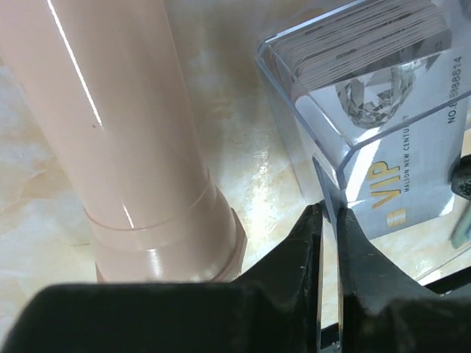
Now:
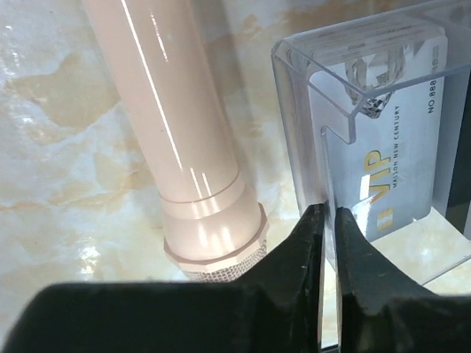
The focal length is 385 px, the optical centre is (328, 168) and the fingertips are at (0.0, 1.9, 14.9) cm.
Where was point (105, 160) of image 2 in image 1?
out of view
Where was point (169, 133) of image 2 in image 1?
[105, 133]
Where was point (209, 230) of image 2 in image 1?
[166, 257]
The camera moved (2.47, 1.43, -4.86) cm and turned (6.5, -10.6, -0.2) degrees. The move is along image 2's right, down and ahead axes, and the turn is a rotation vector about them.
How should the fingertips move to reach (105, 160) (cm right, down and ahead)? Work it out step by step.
Same point in image 1: out of view, so can't triangulate
Depth by eye: about 17.6 cm
Right of the camera = (x - centre x) * depth / focal length = (105 - 328) * 17.6 / 385 = -10.2 cm
Down from the camera = (y - centre y) * depth / focal length = (160 - 168) * 17.6 / 385 = -0.4 cm
From the fingertips = (right, down, depth) - fingertips = (-10.2, -0.4, 17.6) - (0.0, 1.9, 14.9) = (-10.2, -2.3, 2.7) cm
Would the fingertips close on that exact spot? no
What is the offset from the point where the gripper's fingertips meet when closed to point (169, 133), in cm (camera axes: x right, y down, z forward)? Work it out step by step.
Same point in image 1: (105, 133)
Lens distortion: small
With the camera's turn undone = (105, 133) rotated by (-6.5, 10.6, 0.2) degrees = (193, 177)
Shift in y = 177 - 133 = 44 px
Pixels from centre = 177 - 168 = 9 px
Depth = (focal length * move down - pixels from centre * move ahead) / shift = (385 * 1.43 - 9 * (-4.86)) / 44 = (550.55 - (-43.74)) / 44 = 594.29 / 44 = 13.5 cm
Right of the camera = (x - centre x) * depth / focal length = (169 - 328) * 13.5 / 385 = -5.6 cm
Down from the camera = (y - centre y) * depth / focal length = (133 - 168) * 13.5 / 385 = -1.2 cm
From the fingertips = (right, down, depth) - fingertips = (-5.6, -1.2, 13.5) - (0.0, 1.9, 14.9) = (-5.6, -3.1, -1.4) cm
Would the fingertips close on that exact spot? no
